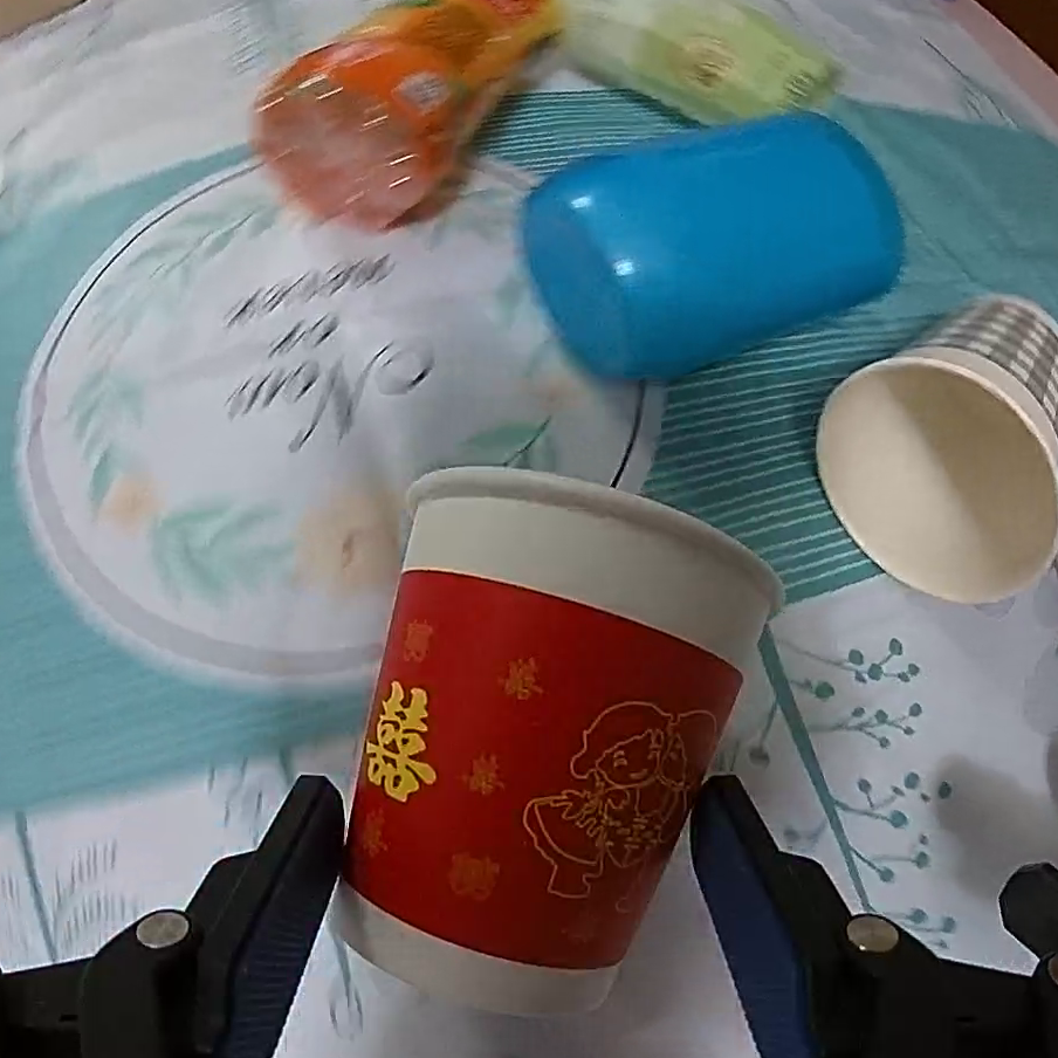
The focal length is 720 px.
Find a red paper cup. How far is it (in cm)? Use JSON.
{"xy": [572, 632], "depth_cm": 9.6}
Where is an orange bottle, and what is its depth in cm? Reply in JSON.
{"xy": [365, 125], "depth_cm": 16.5}
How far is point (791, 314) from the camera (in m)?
0.176
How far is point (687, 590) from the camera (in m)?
0.097
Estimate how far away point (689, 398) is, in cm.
20.2
